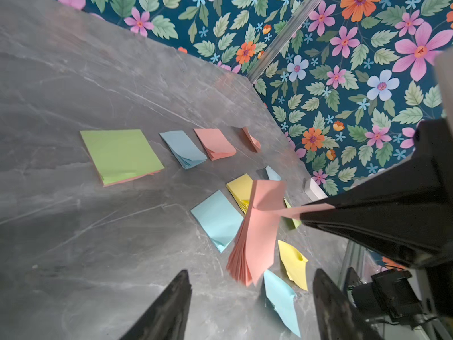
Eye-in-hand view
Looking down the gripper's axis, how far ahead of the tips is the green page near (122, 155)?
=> roughly 6.9in
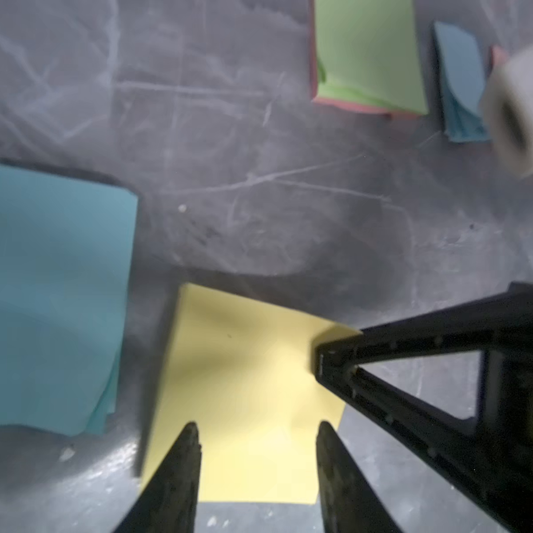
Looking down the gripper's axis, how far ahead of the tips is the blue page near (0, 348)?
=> roughly 0.3in
